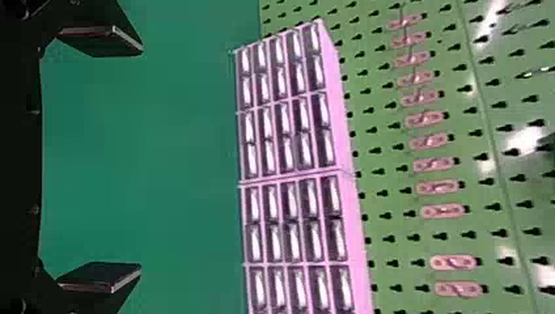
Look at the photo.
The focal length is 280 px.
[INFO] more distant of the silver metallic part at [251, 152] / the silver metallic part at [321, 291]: the silver metallic part at [251, 152]
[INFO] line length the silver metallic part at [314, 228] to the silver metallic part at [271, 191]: 11.5 cm
